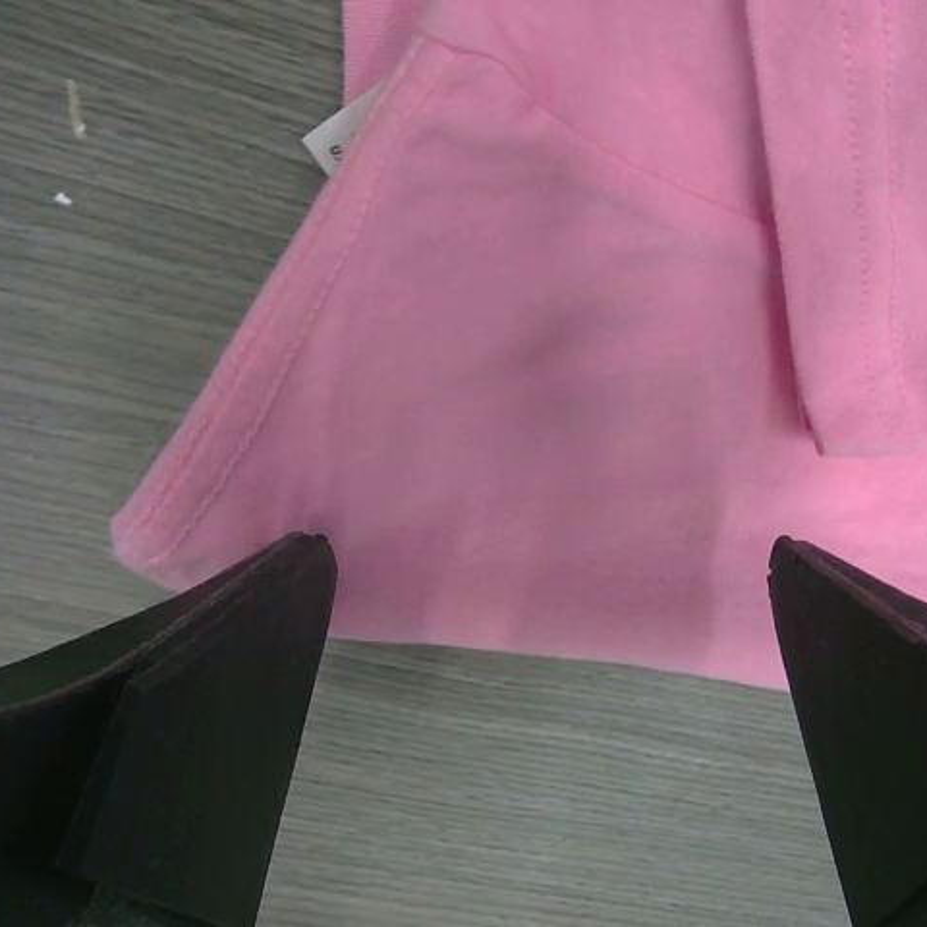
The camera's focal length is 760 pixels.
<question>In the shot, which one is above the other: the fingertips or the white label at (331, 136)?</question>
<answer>the white label at (331, 136)</answer>
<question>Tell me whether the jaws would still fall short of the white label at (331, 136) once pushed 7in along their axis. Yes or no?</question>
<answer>no</answer>
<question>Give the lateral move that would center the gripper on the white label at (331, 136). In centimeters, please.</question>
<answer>4.5 left</answer>
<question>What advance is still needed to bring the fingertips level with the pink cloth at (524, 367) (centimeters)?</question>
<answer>3.5</answer>
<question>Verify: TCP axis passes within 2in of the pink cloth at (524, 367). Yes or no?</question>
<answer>yes</answer>
